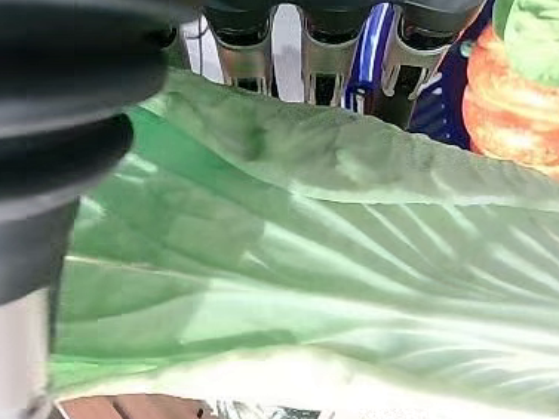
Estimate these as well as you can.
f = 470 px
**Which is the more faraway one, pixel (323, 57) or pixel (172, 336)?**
pixel (323, 57)

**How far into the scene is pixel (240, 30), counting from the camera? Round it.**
0.11 m

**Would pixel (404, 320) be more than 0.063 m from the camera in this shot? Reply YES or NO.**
YES

